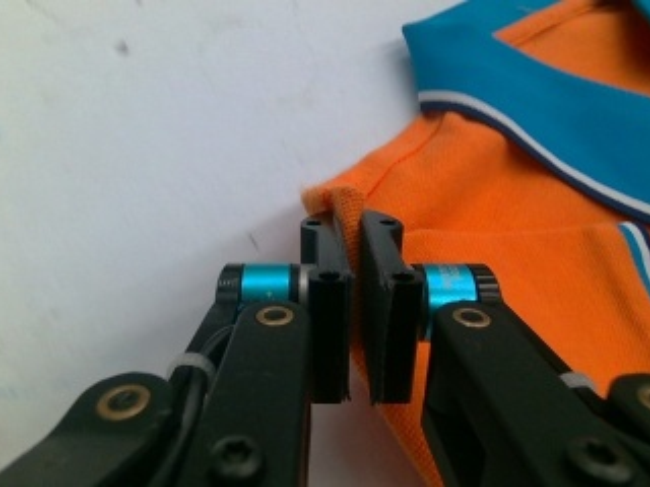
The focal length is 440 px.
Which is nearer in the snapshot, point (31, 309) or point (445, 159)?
point (31, 309)

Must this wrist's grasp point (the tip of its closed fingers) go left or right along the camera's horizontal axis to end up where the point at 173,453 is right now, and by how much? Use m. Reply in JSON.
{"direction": "left", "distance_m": 0.025}

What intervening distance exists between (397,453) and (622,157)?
15.7 centimetres

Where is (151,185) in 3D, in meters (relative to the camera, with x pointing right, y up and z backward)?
(-0.057, 0.019, -0.143)

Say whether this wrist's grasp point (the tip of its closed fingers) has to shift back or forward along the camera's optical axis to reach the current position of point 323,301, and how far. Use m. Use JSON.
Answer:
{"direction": "back", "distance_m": 0.030}

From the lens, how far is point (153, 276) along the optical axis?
0.421ft

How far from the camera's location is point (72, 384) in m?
0.110

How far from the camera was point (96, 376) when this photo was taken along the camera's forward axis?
112 millimetres

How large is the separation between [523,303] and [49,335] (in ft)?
0.461

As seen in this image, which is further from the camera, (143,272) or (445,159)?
(445,159)

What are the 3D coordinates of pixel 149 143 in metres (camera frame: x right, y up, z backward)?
(-0.062, 0.035, -0.152)

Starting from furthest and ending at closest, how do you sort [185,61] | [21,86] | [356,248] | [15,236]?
[185,61] > [21,86] > [15,236] > [356,248]

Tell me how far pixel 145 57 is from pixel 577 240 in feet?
0.591

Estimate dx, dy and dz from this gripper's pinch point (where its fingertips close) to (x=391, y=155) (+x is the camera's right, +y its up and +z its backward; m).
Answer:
(0.019, 0.035, -0.056)

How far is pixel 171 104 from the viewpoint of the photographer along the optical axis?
0.533 feet

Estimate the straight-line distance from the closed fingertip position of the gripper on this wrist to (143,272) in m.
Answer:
0.062

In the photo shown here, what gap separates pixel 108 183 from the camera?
14.1 centimetres

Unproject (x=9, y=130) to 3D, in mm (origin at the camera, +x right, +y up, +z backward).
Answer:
(-106, 38, -143)

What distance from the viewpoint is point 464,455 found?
0.070 meters

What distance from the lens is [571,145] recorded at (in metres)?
0.190

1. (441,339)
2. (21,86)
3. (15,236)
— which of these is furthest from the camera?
(21,86)

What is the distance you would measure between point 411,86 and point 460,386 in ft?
0.524

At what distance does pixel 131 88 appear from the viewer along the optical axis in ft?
0.533

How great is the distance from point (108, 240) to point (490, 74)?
169 millimetres

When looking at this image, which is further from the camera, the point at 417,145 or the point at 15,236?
the point at 417,145

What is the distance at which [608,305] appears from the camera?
150 mm

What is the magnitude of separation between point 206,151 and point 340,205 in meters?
0.070
